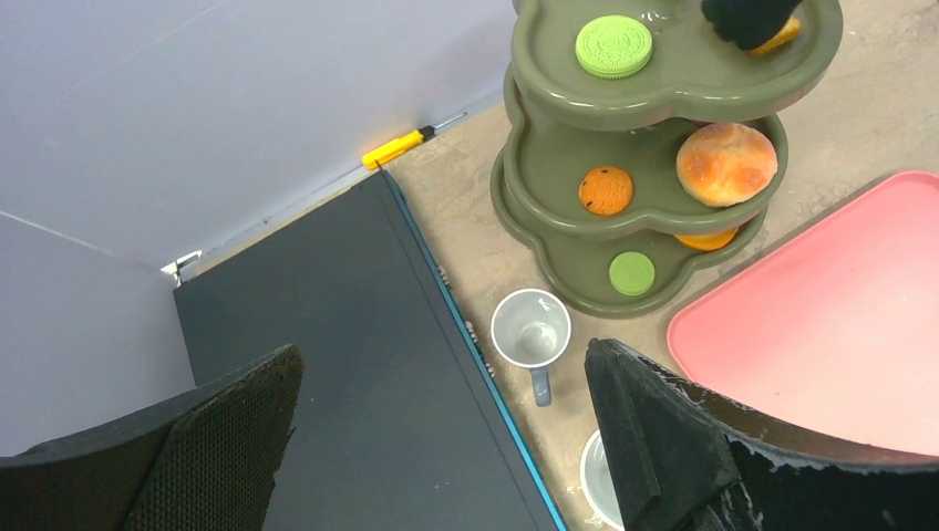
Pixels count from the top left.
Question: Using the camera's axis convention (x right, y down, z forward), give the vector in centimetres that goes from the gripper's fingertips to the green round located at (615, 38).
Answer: (9.0, -16.2, 13.2)

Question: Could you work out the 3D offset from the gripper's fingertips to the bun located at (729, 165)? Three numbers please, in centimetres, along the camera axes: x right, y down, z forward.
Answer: (18.5, -9.9, 18.4)

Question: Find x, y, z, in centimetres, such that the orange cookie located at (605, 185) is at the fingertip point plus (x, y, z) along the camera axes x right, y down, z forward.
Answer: (10.8, -9.2, 22.5)

